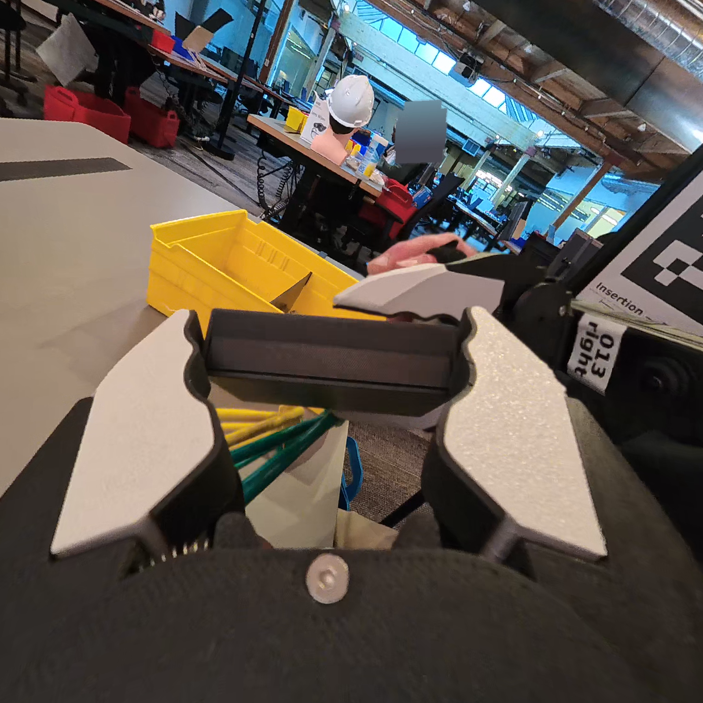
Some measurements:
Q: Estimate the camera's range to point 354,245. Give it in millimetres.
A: 3290 millimetres
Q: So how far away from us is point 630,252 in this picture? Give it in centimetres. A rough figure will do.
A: 58 centimetres
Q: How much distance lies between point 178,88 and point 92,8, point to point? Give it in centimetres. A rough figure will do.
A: 206 centimetres
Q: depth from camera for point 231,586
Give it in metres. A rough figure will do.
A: 0.05 metres
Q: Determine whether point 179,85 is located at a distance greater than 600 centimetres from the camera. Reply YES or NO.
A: NO
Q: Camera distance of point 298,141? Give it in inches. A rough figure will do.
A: 68 inches
